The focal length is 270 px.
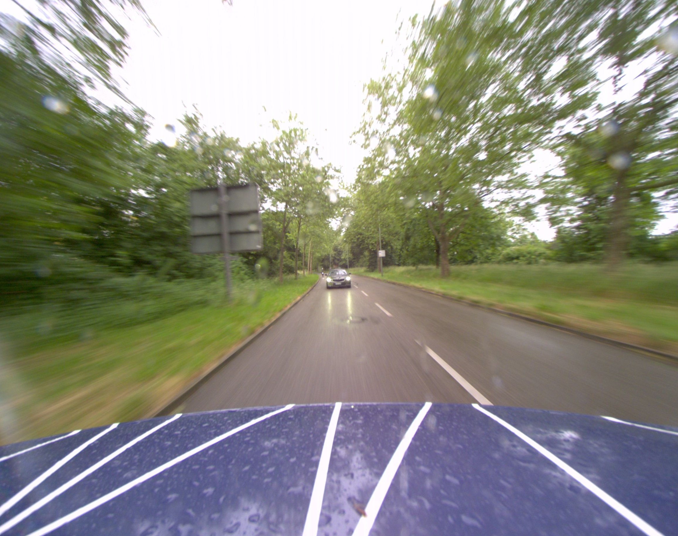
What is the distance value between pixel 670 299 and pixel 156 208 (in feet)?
61.5

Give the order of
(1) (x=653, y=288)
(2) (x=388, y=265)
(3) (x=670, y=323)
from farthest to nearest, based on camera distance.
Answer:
1. (2) (x=388, y=265)
2. (1) (x=653, y=288)
3. (3) (x=670, y=323)

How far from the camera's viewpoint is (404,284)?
20191 mm

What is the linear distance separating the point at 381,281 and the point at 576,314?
21935mm

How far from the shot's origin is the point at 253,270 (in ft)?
87.3

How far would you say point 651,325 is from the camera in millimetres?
5543

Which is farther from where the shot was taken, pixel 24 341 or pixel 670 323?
pixel 670 323

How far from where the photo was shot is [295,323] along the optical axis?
8269mm

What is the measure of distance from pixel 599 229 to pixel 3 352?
32.7 meters

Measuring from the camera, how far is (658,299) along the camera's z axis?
693 cm

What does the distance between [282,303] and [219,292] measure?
3.02 m

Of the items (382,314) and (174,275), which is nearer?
(382,314)

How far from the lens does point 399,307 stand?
10925 mm

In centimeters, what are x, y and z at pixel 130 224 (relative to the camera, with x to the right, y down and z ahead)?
(-1049, -218, 1341)

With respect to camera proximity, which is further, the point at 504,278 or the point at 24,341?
the point at 504,278

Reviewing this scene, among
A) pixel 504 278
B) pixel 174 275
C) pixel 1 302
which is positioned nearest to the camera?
pixel 1 302

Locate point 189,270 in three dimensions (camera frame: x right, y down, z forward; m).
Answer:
(-7.57, 0.12, 13.45)

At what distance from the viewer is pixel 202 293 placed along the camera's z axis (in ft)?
36.5

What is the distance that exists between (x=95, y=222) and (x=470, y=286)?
18.1m

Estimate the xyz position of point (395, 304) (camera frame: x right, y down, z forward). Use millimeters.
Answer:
(2526, 1612, 11820)

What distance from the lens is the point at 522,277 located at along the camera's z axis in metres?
13.2

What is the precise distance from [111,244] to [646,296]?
18730 mm

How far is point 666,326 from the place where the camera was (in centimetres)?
538
